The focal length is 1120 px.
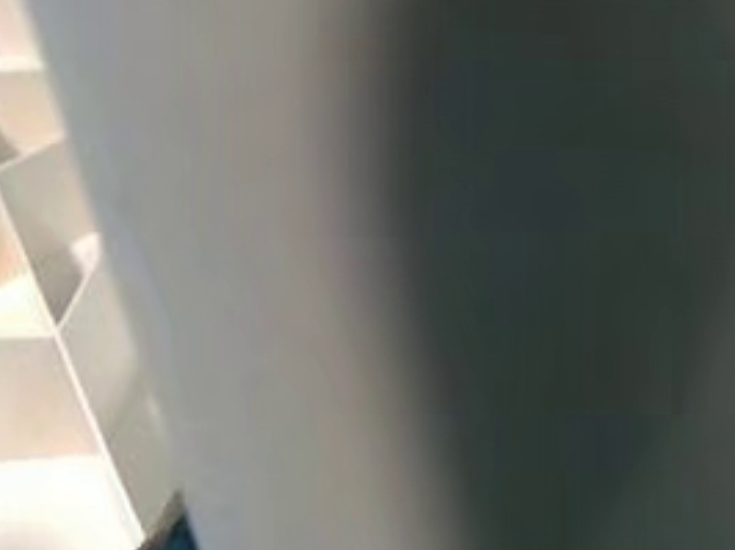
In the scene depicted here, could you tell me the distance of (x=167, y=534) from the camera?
74 mm

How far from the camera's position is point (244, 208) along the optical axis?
53 mm

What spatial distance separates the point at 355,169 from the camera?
50mm

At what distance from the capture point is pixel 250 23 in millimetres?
48

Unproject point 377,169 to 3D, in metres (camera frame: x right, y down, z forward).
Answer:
(0.000, -0.005, 0.049)

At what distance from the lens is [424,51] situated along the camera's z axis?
4.7 centimetres

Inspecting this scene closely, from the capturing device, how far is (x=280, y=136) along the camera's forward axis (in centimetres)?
5.0

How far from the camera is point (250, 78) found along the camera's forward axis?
0.049 meters

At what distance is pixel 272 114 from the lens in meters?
0.050

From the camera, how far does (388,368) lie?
5.3 cm
